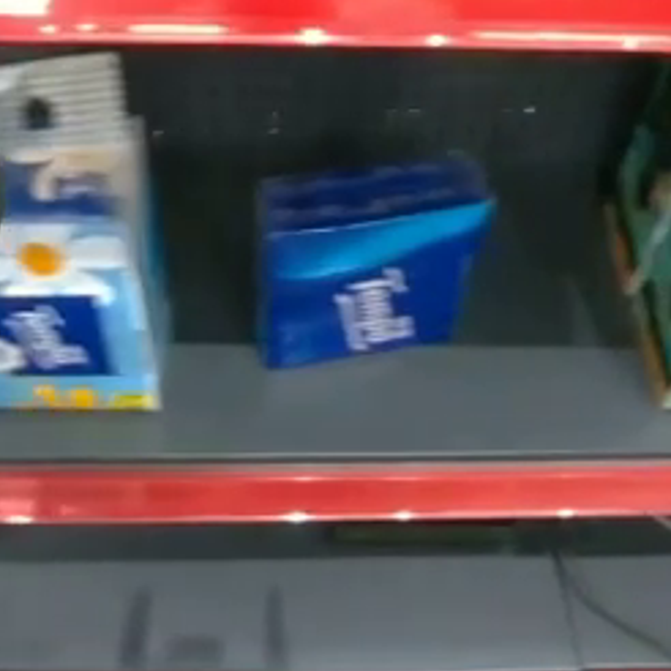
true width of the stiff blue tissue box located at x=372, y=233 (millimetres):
146
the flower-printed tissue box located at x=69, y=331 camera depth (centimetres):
57
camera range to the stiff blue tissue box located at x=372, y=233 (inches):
22
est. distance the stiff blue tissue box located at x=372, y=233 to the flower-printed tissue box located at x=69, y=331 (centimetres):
20
